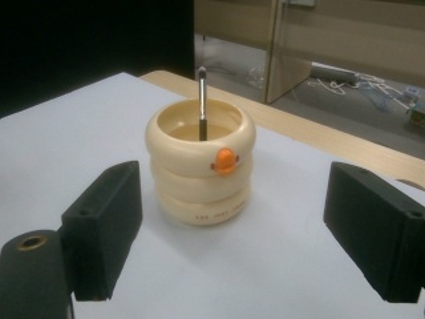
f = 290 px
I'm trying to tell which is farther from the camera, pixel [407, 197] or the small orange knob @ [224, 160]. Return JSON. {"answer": "small orange knob @ [224, 160]"}
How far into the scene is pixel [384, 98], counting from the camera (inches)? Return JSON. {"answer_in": 79.0}
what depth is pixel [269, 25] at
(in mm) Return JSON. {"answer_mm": 1654}
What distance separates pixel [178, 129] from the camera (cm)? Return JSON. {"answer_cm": 29.7}
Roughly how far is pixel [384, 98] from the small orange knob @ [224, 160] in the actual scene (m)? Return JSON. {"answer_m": 2.166}
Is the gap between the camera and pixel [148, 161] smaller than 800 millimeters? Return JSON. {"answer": true}
